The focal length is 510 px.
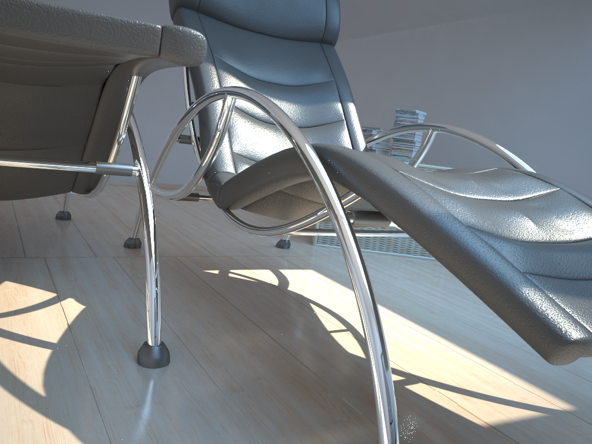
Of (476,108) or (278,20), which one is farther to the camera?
(476,108)

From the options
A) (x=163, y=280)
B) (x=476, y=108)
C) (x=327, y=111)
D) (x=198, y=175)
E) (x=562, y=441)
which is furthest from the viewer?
(x=476, y=108)

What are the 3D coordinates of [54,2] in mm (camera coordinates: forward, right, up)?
(3760, -1770, 1609)

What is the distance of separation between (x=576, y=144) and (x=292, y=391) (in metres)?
2.42

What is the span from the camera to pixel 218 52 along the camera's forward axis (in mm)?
1853

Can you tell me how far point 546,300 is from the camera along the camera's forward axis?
0.71 meters

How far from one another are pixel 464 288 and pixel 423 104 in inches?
76.1

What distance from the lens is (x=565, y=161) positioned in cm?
287

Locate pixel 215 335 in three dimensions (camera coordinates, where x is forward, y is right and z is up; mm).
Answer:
(1399, -218, -310)

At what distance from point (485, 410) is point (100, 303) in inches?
43.0

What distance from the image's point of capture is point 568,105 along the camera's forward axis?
2861 millimetres

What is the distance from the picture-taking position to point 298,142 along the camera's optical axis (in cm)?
105

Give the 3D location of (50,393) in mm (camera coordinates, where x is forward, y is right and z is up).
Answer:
(1007, -483, -338)

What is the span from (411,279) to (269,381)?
1287mm

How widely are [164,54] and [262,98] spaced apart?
1.57ft

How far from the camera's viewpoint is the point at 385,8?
3.89 metres

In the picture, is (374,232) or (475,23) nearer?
(374,232)

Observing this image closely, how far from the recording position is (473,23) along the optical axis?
3.44 metres

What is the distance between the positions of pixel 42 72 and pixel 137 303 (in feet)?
2.47

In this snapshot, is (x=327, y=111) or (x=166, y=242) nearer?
(x=327, y=111)

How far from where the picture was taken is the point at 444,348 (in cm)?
152

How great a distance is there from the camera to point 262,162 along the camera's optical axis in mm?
1276

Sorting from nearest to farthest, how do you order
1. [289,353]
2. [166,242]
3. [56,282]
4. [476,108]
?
[289,353] → [56,282] → [166,242] → [476,108]
